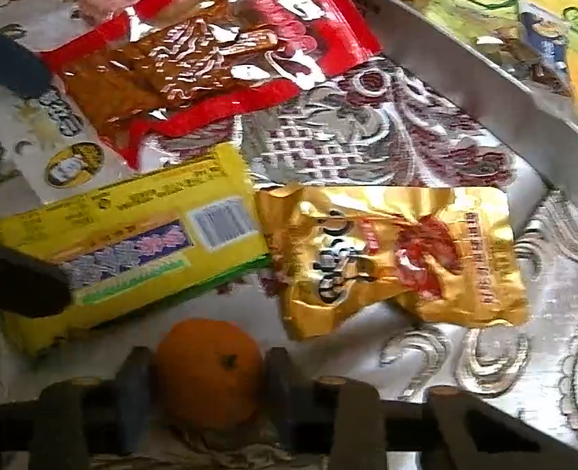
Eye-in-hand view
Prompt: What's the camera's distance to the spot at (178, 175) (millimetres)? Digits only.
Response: 192

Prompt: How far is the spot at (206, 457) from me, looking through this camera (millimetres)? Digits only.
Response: 144

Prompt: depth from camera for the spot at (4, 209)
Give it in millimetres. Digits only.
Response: 174

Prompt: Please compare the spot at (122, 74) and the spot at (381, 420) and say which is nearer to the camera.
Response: spot at (381, 420)

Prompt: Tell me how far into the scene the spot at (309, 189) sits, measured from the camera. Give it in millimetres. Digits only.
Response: 201

